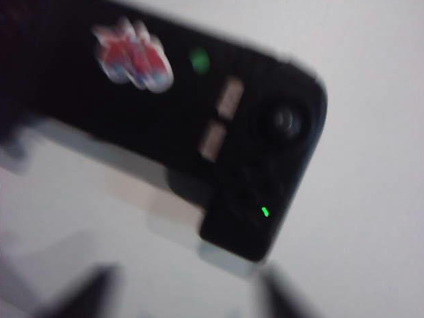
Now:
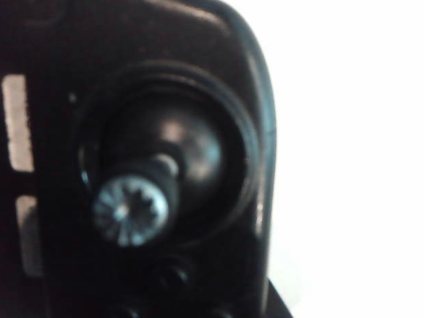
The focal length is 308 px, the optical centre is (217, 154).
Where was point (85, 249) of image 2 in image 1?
[251, 140]
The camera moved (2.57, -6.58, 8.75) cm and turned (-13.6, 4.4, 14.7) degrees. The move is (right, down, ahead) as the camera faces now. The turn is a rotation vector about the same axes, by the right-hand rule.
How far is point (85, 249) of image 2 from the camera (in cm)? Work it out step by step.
Match in image 1: (251, 140)
Lens distortion: small
Without the rotation = (251, 140) rotated by (13.6, -4.4, -14.7) degrees = (214, 60)
Parallax in y = 60 − 249 = -189 px
Pixels from centre = 60 − 154 = -94 px
Depth = (focal length × move down − pixels from centre × move ahead) / parallax = (308 × (-6.58) − (-94) × 8.75) / (-189) = (-2026.64 − (-822.5)) / (-189) = -1204.14 / (-189) = 6.4 cm
